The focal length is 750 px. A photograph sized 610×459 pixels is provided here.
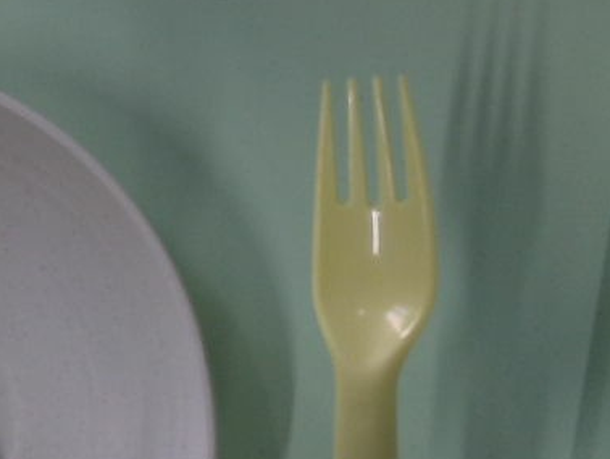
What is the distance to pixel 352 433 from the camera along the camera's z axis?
5.98 inches

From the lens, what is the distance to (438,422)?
0.21 meters

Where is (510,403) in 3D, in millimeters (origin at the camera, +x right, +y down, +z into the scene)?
(58, 49, 207)

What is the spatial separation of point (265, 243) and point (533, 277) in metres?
0.08

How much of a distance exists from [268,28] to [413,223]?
0.08 meters

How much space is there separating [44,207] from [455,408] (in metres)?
0.13

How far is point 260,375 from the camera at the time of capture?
8.43 inches

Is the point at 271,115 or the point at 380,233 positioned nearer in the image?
the point at 380,233

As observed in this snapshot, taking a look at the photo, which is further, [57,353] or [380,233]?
[57,353]

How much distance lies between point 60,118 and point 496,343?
142mm

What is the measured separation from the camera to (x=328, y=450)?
212mm

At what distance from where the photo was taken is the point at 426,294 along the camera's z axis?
161 millimetres

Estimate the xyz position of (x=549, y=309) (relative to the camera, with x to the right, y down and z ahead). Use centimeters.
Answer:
(6.8, 2.2, 20.7)

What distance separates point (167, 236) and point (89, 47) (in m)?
0.06

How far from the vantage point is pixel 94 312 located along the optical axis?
212 millimetres

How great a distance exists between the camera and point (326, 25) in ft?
0.71

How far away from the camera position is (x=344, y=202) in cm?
17.6

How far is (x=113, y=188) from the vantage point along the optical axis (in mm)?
187

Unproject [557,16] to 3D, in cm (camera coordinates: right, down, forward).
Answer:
(7.0, -5.8, 21.0)

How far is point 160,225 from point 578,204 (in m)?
0.12

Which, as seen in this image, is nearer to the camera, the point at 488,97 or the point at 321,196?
the point at 321,196
